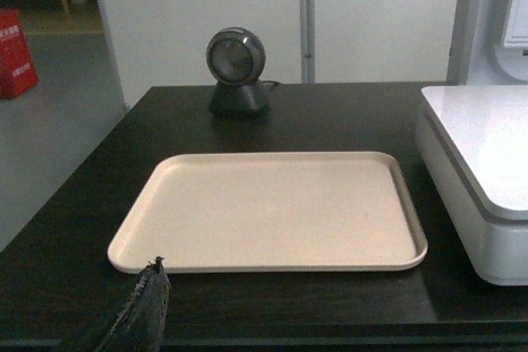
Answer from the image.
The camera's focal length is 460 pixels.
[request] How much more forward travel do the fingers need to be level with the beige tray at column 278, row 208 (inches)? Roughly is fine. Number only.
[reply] 13
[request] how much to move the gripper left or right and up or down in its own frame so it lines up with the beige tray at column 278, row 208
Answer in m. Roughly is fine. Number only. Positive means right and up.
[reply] (-0.04, -0.21)
